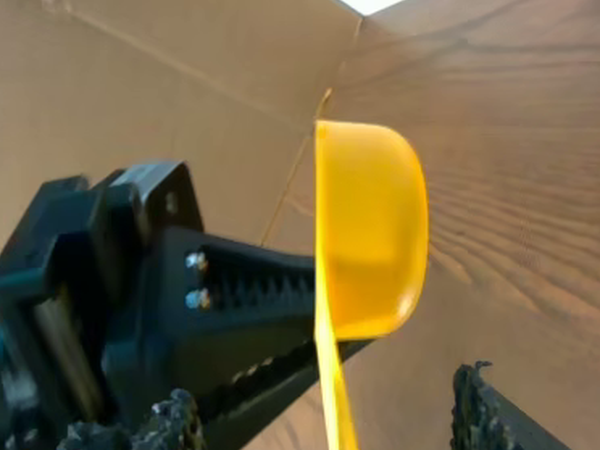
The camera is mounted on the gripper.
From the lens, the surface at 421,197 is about 12.7 centimeters away.
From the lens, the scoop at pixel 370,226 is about 12.2 centimeters away.
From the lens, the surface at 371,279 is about 12.3 centimeters away.
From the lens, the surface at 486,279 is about 41.5 centimeters away.
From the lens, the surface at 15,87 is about 74.0 centimeters away.
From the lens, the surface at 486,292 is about 40.9 centimeters away.
